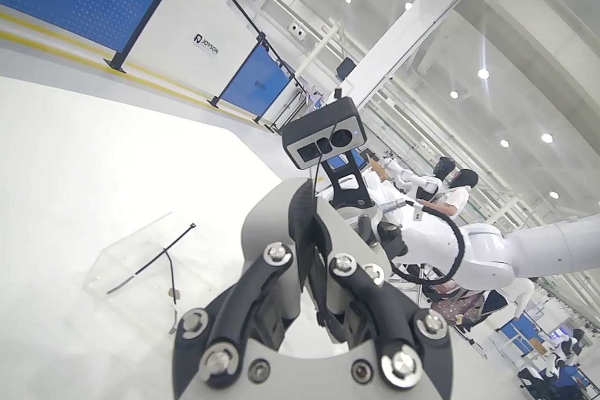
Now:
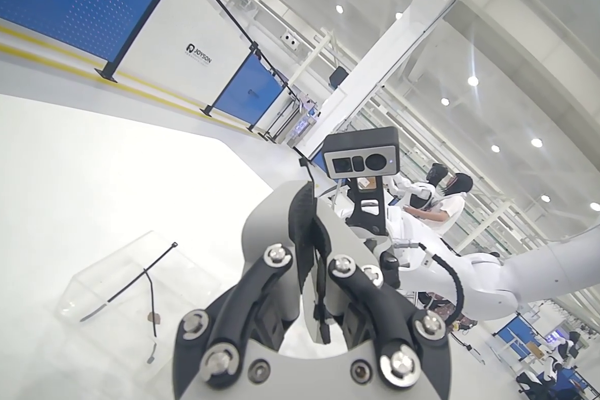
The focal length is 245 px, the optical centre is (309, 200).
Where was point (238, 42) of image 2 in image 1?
[245, 32]
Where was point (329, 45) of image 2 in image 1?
[337, 36]
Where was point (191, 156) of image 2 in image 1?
[203, 144]
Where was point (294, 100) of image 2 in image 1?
[301, 91]
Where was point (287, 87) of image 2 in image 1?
[294, 78]
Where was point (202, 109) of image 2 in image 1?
[209, 100]
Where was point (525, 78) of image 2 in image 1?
[536, 72]
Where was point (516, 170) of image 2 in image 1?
[525, 166]
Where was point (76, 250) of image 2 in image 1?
[100, 228]
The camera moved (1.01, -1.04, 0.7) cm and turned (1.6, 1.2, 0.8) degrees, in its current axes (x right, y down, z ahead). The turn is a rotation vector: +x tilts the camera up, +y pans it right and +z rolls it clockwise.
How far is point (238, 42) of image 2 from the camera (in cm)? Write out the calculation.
Match in image 1: (245, 32)
Lens distortion: small
Corrected for the turn = (245, 32) rotated by (-1.6, -1.2, -0.8) degrees = (238, 42)
Shift in x = 238 - 238 = 0 px, too small to triangulate
Depth by eye ≈ 275.8 cm
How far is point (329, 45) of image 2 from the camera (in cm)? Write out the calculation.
Match in image 1: (337, 36)
Lens distortion: small
Corrected for the turn = (337, 36) rotated by (-1.6, -1.2, -0.8) degrees = (329, 46)
Shift in y = 46 - 45 = 1 px, too small to triangulate
Depth by eye ≈ 511.1 cm
